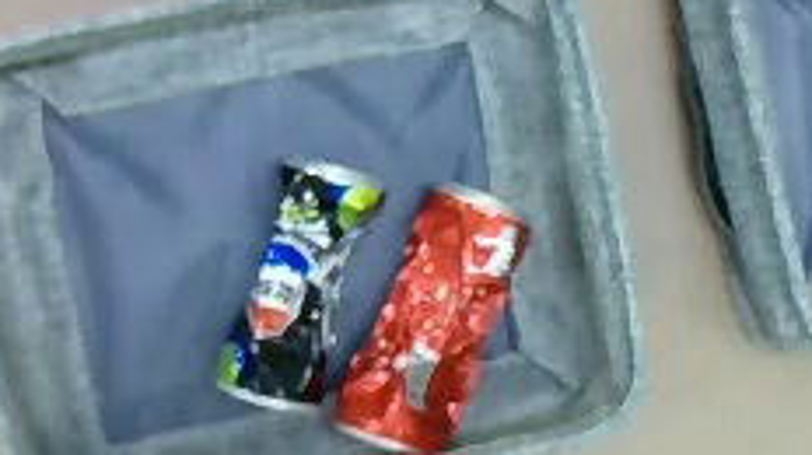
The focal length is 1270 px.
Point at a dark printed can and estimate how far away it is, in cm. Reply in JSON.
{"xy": [278, 348], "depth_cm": 55.9}
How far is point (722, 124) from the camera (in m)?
0.602
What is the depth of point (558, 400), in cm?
62.5
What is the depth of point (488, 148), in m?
0.612
